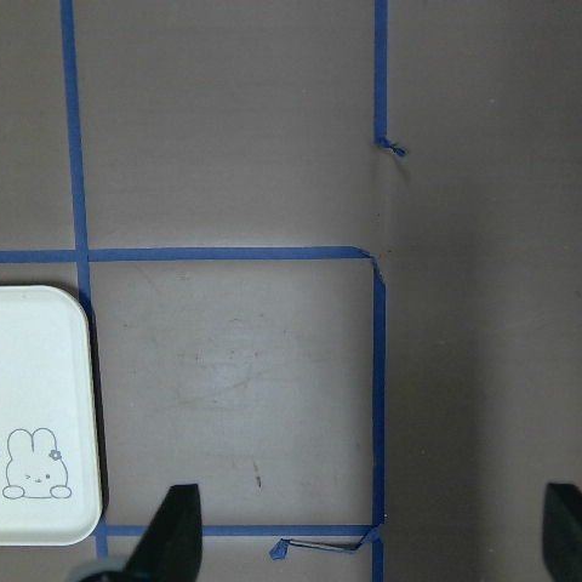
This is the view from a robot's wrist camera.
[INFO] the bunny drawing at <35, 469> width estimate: 4.7 cm.
